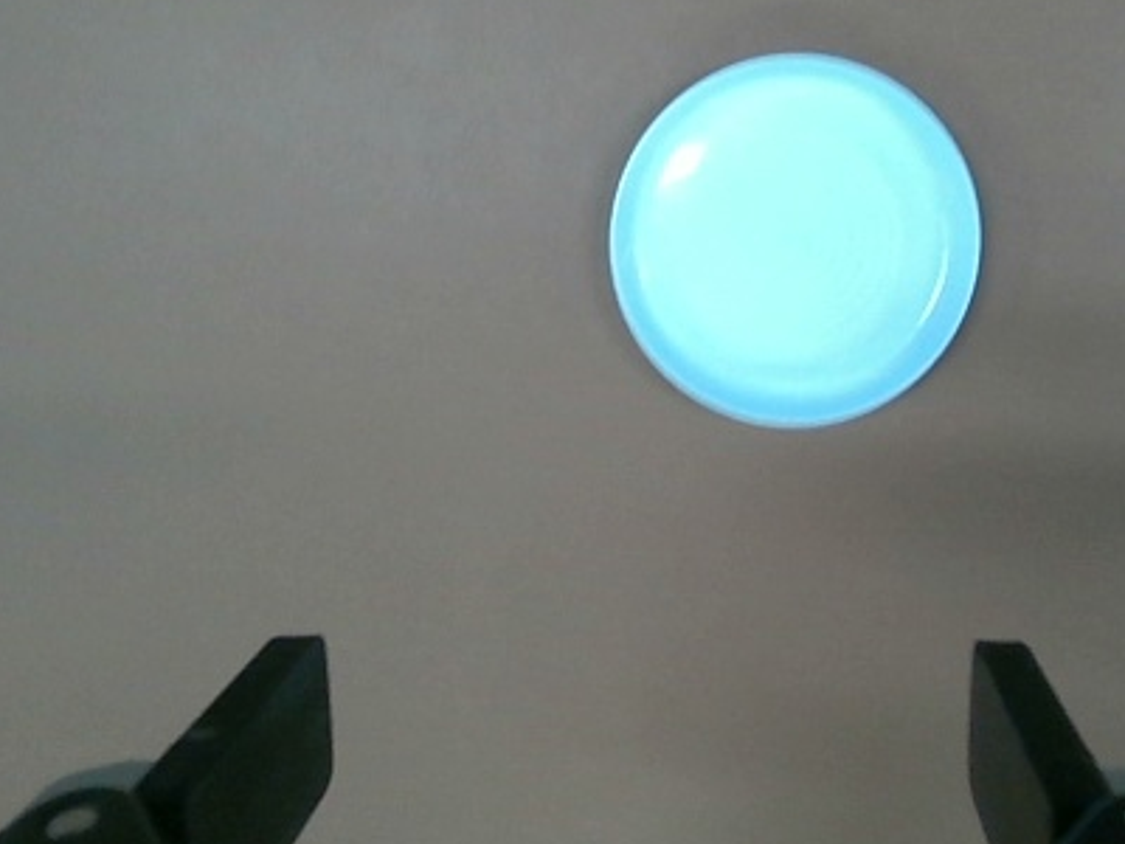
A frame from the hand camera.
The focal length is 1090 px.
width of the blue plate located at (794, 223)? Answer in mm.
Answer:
186 mm.
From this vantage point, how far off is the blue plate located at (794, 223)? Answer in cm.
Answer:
56.1 cm.
